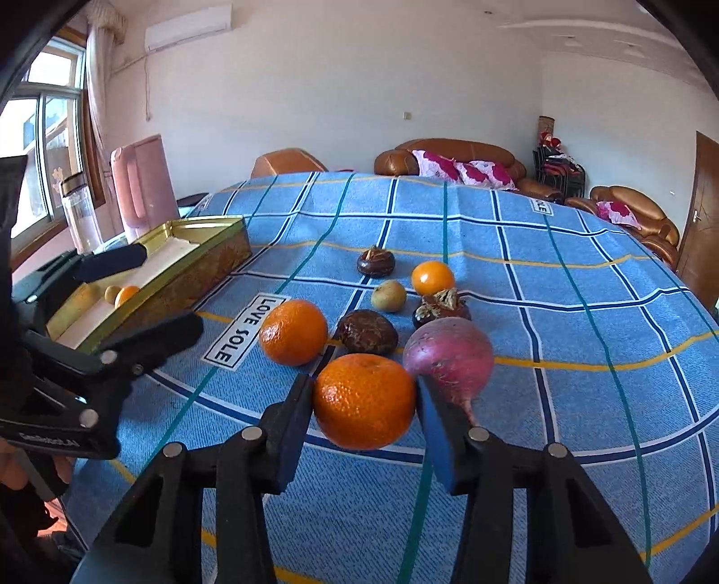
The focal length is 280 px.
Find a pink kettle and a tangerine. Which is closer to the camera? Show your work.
Pink kettle: pixel (146, 197), depth ≈ 37.8 cm
Tangerine: pixel (363, 398), depth ≈ 10.1 cm
Comparison: 10.1 < 37.8
Closer to the camera: tangerine
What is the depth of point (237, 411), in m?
0.15
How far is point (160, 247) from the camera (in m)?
0.36
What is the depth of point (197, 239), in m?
0.37
